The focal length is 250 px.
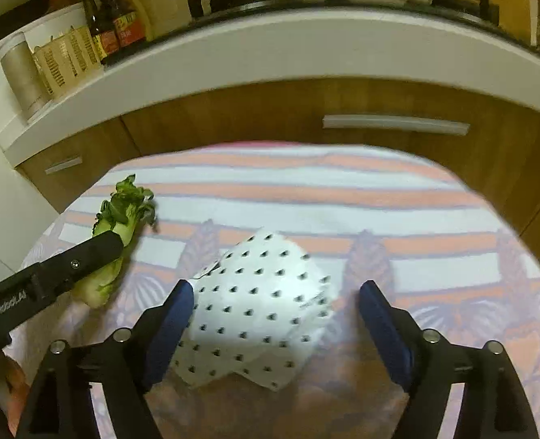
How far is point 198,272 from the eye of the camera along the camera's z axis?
14.5cm

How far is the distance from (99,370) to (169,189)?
0.155 m

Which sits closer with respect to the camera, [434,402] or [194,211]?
[434,402]

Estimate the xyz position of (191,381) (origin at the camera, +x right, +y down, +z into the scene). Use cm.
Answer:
(-3.9, 8.0, 10.1)

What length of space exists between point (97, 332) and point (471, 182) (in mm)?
388

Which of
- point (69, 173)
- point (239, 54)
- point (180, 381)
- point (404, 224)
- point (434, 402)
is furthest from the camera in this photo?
point (69, 173)

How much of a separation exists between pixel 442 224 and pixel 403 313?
0.262 feet

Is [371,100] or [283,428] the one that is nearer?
[283,428]

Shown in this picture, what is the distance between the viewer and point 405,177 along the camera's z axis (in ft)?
0.510

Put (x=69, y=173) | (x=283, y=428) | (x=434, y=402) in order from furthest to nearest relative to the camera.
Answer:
(x=69, y=173) > (x=283, y=428) > (x=434, y=402)

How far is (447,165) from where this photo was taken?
0.703ft

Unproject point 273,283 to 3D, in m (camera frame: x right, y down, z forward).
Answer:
(0.002, 0.031, 0.118)

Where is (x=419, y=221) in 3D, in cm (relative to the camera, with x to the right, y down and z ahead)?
(9.2, 0.1, 13.5)

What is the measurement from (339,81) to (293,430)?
0.769 feet

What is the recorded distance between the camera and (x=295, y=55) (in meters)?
0.158

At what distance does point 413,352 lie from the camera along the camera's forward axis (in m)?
0.063

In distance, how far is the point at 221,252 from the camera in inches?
5.91

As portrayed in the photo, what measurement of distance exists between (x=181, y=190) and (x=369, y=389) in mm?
182

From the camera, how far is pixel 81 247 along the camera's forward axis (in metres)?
0.113

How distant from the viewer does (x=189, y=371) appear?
104mm

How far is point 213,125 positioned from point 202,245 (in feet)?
0.446

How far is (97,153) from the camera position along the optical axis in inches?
11.05

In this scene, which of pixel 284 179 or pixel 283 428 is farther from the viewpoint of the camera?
pixel 284 179
